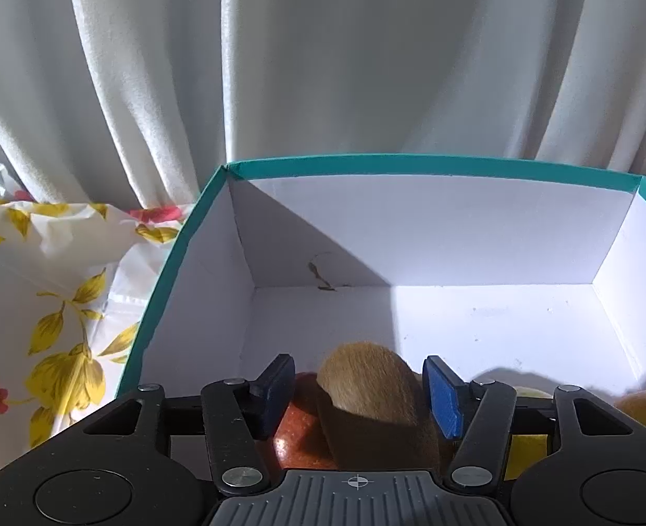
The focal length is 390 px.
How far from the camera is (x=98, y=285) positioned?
29.8 cm

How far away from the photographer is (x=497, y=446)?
65 millimetres

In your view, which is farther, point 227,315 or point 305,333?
point 305,333

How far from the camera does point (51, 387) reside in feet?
0.772

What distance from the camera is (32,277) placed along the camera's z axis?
0.262m

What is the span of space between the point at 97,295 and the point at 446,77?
1.226ft

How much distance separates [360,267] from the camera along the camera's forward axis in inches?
10.92

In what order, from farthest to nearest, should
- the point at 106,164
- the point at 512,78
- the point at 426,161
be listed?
1. the point at 106,164
2. the point at 512,78
3. the point at 426,161

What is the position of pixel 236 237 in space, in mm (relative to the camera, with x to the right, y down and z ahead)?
(-57, -17, 253)

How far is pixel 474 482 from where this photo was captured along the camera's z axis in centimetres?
5.5

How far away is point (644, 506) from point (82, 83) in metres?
0.446

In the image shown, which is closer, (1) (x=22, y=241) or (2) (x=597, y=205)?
(2) (x=597, y=205)

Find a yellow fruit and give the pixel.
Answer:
[524,452]

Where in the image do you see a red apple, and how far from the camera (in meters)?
[298, 437], 0.146 meters

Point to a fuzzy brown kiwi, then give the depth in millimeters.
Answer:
(370, 389), 123 millimeters

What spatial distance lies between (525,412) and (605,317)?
0.238 meters

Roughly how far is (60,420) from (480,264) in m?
0.331

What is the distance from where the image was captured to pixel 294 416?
0.492 ft

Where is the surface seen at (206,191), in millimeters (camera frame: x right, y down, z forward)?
(-64, -39, 205)

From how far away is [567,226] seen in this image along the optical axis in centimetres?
23.5
